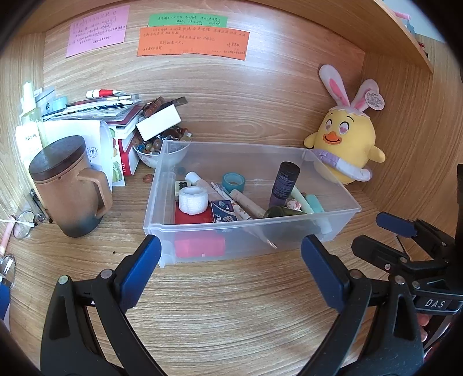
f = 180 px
Question: A scanner reads this picture one horizontal line at a time, beginning with the top line. Which of the yellow plush chick or the white tape roll at (193,201) does it reach first?
A: the white tape roll B: the yellow plush chick
Answer: B

Question: Is it false that the yellow plush chick sits right of the photo's centre?
A: yes B: no
Answer: B

Question: To swap the places of the teal tape roll at (232,180) and the brown mug, which way in the image must the teal tape roll at (232,180) move, right or left?
A: right B: left
Answer: B

Question: Facing the camera, which way do I nudge the brown mug so it gets nearer the teal tape roll at (232,180), my left or right?
A: right B: left
Answer: B

Question: If the teal tape roll at (232,180) were perfectly sharp in this shot, would any blur on the brown mug come from it being in front of the focus or behind the focus?
A: in front of the focus B: behind the focus
Answer: A

Question: Turn the photo upside down with a half-turn. Is the dark bottle at (288,173) then to the right or left of the white tape roll at (193,201)?
A: right B: left
Answer: B

